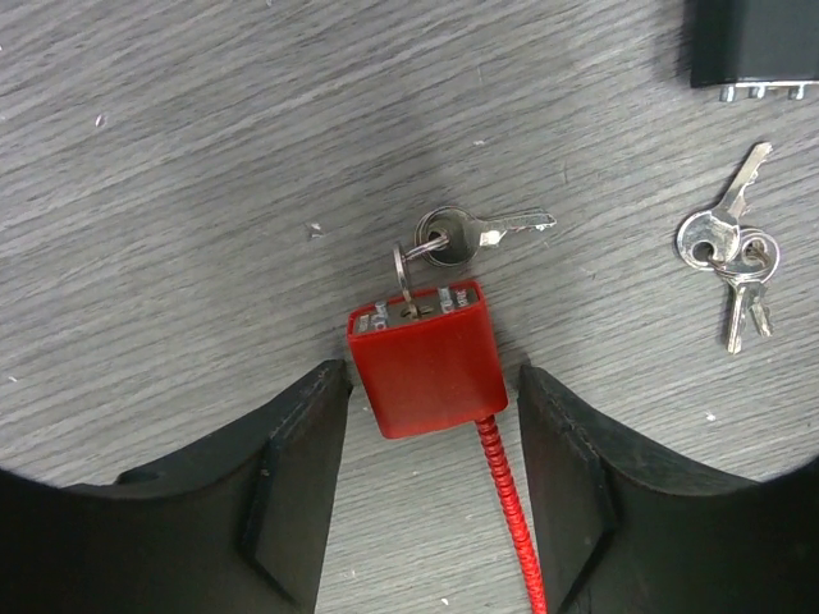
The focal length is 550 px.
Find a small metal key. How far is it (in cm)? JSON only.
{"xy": [746, 271], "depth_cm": 14.1}
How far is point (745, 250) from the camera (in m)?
0.139
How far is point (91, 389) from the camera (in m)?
0.153
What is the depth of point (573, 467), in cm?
8.3
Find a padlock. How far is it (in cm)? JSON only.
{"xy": [419, 335], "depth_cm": 12.9}
